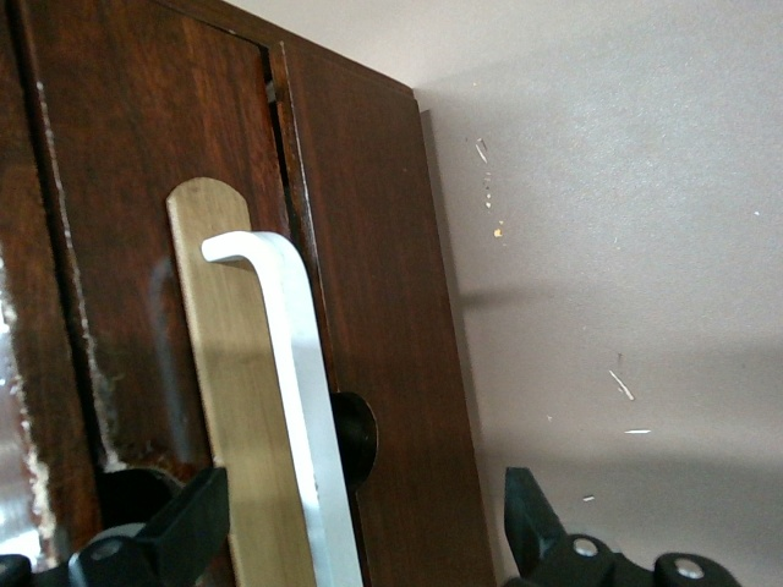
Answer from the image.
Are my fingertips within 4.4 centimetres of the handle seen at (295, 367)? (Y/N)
N
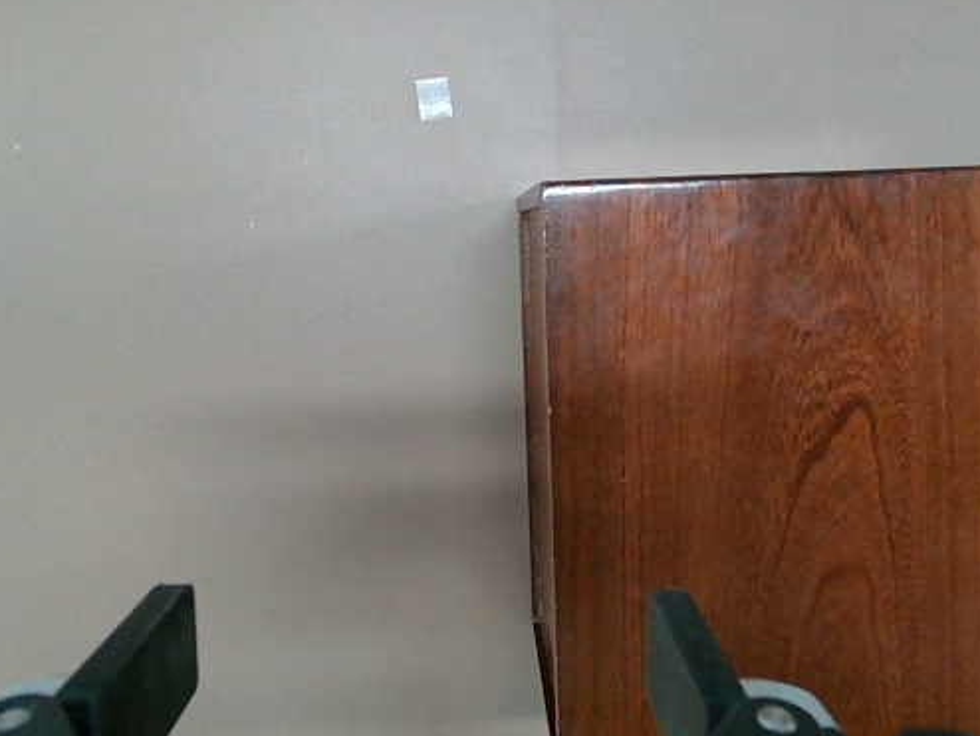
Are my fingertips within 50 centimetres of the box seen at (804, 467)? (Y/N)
Y
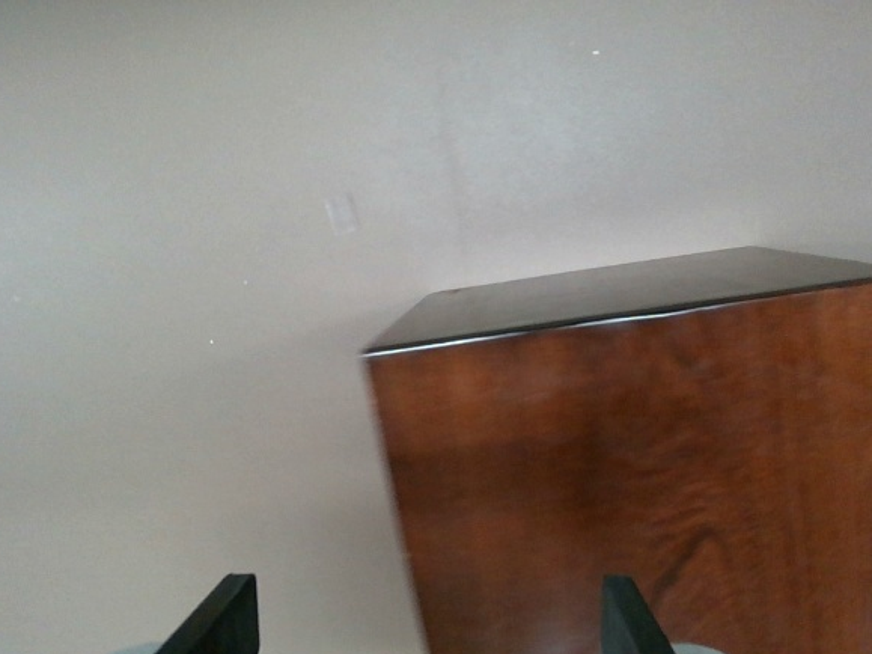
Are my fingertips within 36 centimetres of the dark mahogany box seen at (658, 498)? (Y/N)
Y
